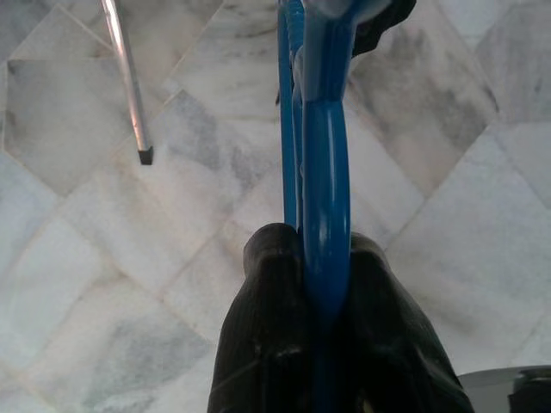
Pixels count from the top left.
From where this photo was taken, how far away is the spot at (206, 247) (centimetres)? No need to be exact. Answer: 70 centimetres from the camera.
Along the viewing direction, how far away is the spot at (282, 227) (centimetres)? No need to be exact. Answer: Looks like 8 centimetres.
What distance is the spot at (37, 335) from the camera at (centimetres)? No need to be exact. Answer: It's roughly 65 centimetres from the lens.
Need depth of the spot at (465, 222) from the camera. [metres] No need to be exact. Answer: Somewhere near 0.75 metres.
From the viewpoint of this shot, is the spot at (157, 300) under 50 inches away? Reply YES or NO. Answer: YES
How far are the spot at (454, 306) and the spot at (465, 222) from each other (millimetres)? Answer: Estimated: 181 millimetres.
